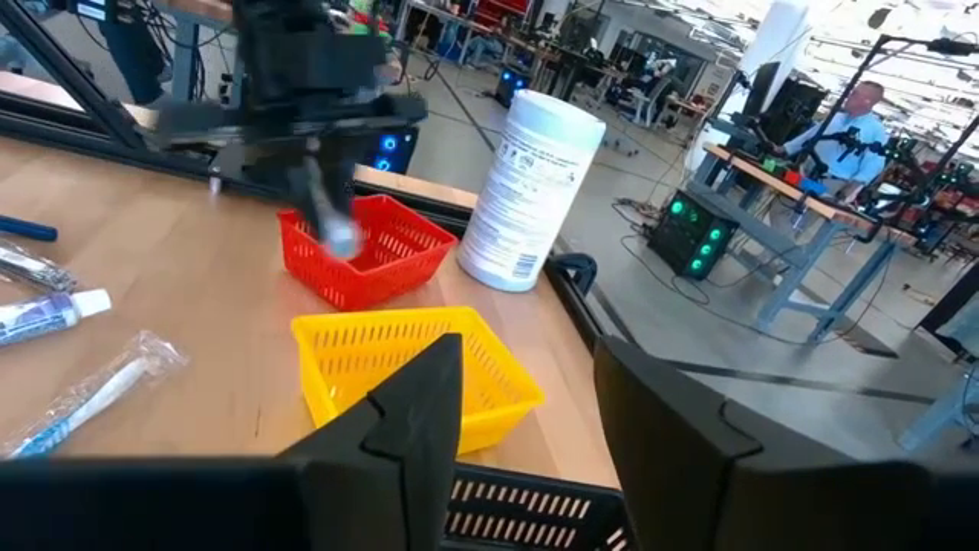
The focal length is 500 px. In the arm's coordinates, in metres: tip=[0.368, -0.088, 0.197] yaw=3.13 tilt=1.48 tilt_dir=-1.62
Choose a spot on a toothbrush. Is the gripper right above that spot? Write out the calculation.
Toothbrush: at (39, 444)
Going straight down, the gripper lands: below the picture
Offset right in the picture ≈ -0.192 m
Offset up in the picture ≈ 0.105 m
Picture right, in the arm's axes = (cos(yaw), sin(yaw)) = (cos(3.13), sin(3.13)) = (-1.000, 0.012)
Picture up, in the arm's axes = (-sin(yaw), cos(yaw)) = (-0.012, -1.000)
Move = offset right × picture right + offset up × picture up = -0.192 × (-1.000, 0.012) + 0.105 × (-0.012, -1.000) = (0.191, -0.107) m
New position = tip + move = (0.368, -0.088) + (0.191, -0.107) = (0.559, -0.195) m
Distance to move = √(0.191² + (-0.107)²) = 0.219 m
Lined up (within 0.02 m)? 0.219 ≥ 0.02, so no
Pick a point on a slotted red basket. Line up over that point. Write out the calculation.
Slotted red basket: at (358, 288)
Going straight down, the gripper lands: below the picture
Offset right in the picture ≈ -0.070 m
Offset up in the picture ≈ 0.294 m
Picture right, in the arm's axes = (cos(yaw), sin(yaw)) = (cos(3.13), sin(3.13)) = (-1.000, 0.012)
Picture up, in the arm's axes = (-sin(yaw), cos(yaw)) = (-0.012, -1.000)
Move = offset right × picture right + offset up × picture up = -0.070 × (-1.000, 0.012) + 0.294 × (-0.012, -1.000) = (0.066, -0.295) m
New position = tip + move = (0.368, -0.088) + (0.066, -0.295) = (0.434, -0.383) m
Distance to move = √(0.066² + (-0.295)²) = 0.302 m
Lined up to begin with (within 0.02 m)? 0.302 ≥ 0.02, so no
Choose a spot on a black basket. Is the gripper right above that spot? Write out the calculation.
Black basket: at (514, 511)
Going straight down, the gripper lands: below the picture
Offset right in the picture ≈ 0.071 m
Offset up in the picture ≈ 0.116 m
Picture right, in the arm's axes = (cos(yaw), sin(yaw)) = (cos(3.13), sin(3.13)) = (-1.000, 0.012)
Picture up, in the arm's axes = (-sin(yaw), cos(yaw)) = (-0.012, -1.000)
Move = offset right × picture right + offset up × picture up = 0.071 × (-1.000, 0.012) + 0.116 × (-0.012, -1.000) = (-0.072, -0.115) m
New position = tip + move = (0.368, -0.088) + (-0.072, -0.115) = (0.296, -0.203) m
Distance to move = √((-0.072)² + (-0.115)²) = 0.136 m
Lined up (within 0.02 m)? 0.136 ≥ 0.02, so no
